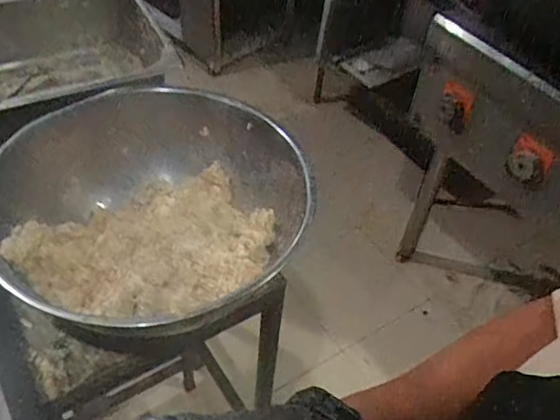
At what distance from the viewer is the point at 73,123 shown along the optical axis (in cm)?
60.7

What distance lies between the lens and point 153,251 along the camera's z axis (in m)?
0.53

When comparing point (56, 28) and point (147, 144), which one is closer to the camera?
point (147, 144)

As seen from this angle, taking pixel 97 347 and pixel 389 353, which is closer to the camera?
pixel 97 347

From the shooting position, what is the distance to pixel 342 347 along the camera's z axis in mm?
1393

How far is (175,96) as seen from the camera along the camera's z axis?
628 mm

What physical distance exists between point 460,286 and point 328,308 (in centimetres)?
38.1

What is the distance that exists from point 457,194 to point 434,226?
0.515ft

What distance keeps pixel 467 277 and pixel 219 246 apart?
112.6cm

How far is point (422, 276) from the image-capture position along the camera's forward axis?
150.2 centimetres

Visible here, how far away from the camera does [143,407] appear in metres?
1.22

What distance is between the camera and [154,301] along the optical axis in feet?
1.69

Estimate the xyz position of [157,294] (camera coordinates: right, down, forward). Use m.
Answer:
(-0.114, 0.078, 0.518)

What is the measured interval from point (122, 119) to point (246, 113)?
0.14 metres

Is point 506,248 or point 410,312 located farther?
point 506,248

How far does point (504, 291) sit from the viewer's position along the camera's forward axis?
5.032 ft

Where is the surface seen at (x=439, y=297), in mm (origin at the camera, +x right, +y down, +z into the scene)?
(416, 229, 1480)

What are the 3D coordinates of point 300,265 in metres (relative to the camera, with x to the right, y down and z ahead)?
(0.051, 0.137, 1.385)

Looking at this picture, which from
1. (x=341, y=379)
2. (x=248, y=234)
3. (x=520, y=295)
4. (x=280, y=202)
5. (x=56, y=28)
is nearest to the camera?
(x=248, y=234)

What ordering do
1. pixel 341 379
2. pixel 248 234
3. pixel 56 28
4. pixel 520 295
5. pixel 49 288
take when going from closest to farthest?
pixel 49 288 → pixel 248 234 → pixel 56 28 → pixel 341 379 → pixel 520 295

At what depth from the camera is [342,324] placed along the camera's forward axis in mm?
1402

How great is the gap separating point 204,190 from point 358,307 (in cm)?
87.7
